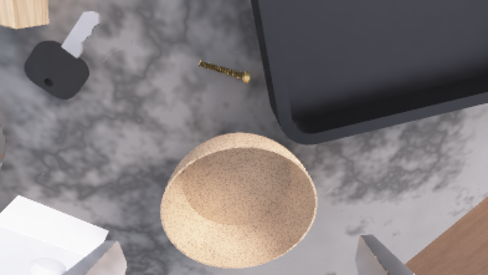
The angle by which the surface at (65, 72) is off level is 0 degrees.
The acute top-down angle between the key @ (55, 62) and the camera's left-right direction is 47 degrees.
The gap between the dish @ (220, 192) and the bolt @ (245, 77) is 1.1 in.
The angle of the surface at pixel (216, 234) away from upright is 21 degrees.
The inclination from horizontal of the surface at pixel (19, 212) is 90 degrees.
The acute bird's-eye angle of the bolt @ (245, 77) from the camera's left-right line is 17 degrees.
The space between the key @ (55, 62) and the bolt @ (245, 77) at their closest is 1.9 in.
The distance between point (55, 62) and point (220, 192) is 4.4 in.
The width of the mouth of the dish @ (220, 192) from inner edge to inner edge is 3.3 in.
